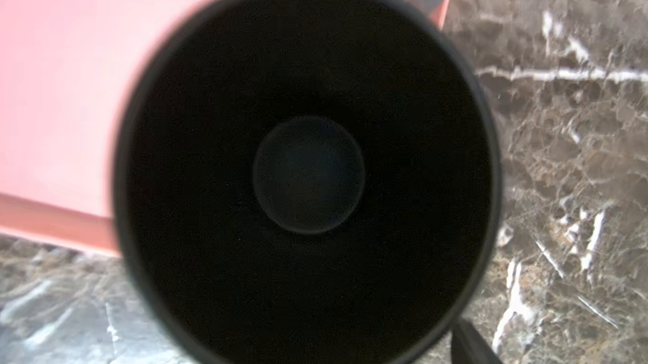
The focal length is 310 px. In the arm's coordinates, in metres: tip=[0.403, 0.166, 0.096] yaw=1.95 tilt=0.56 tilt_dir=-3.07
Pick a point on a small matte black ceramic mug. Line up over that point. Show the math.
Small matte black ceramic mug: pixel (309, 163)
Spot straight below the gripper: (360, 337)
Error right in the image ≈ -0.013 m
Error up in the image ≈ 0.054 m
Image right, in the arm's axes = (cos(yaw), sin(yaw)) = (cos(1.95), sin(1.95)) = (-0.370, 0.929)
Image up, in the arm's axes = (-sin(yaw), cos(yaw)) = (-0.929, -0.370)
Move = error right * image right + error up * image up = -0.013 * (-0.370, 0.929) + 0.054 * (-0.929, -0.370) = (-0.045, -0.032) m
Target = tip + move = (0.403, 0.166) + (-0.045, -0.032) = (0.358, 0.134) m
Distance to move = sqrt((-0.045)^2 + (-0.032)^2) = 0.055 m
Lined up before moving (within 0.02 m)? 0.055 >= 0.02, so no
